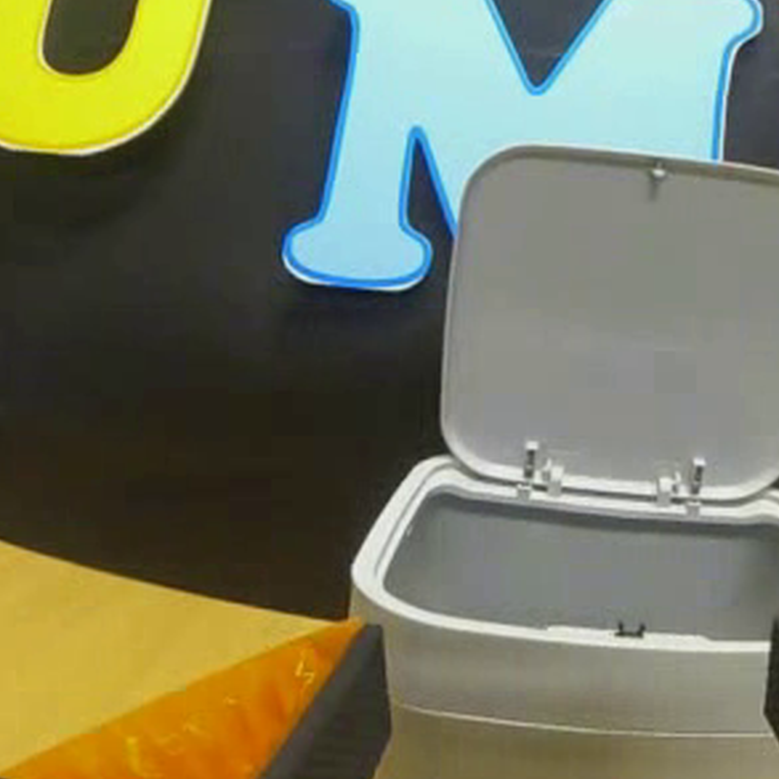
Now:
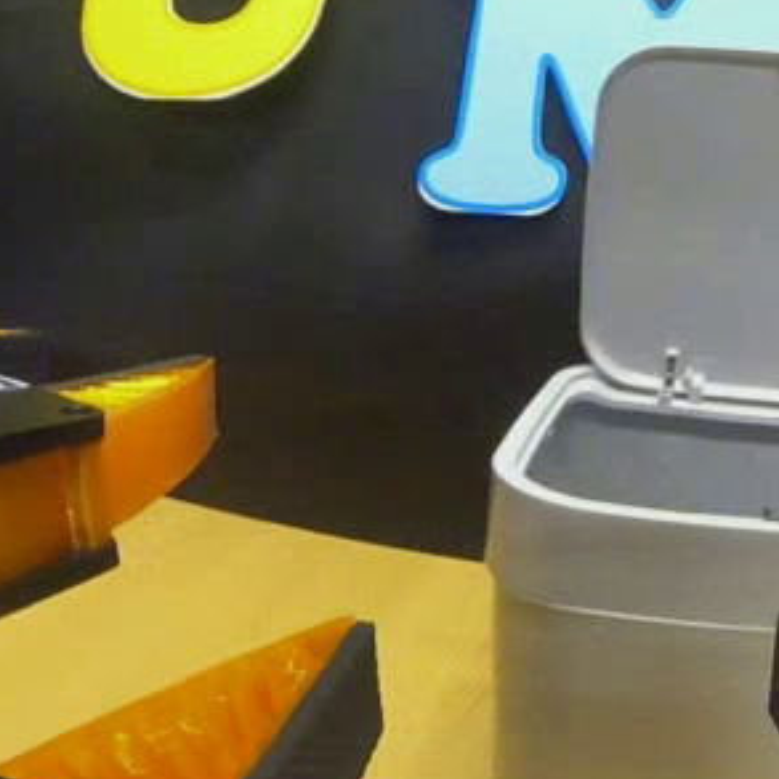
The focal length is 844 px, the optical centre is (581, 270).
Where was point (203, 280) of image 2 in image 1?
[63, 335]
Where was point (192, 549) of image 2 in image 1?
[64, 604]
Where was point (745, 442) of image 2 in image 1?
[604, 532]
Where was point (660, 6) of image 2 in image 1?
[533, 82]
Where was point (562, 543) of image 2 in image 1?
[421, 639]
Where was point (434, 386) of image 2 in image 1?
[295, 452]
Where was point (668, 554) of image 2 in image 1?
[529, 675]
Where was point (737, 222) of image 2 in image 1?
[598, 320]
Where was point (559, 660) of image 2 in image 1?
[428, 763]
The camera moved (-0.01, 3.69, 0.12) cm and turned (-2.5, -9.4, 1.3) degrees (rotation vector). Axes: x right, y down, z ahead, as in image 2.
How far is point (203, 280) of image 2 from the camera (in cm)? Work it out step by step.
Match in image 1: (63, 335)
Lens distortion: too large to triangulate
Estimated depth ≈ 69.2 cm
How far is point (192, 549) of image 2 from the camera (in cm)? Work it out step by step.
Match in image 1: (64, 604)
Lens distortion: too large to triangulate
Estimated depth ≈ 64.2 cm
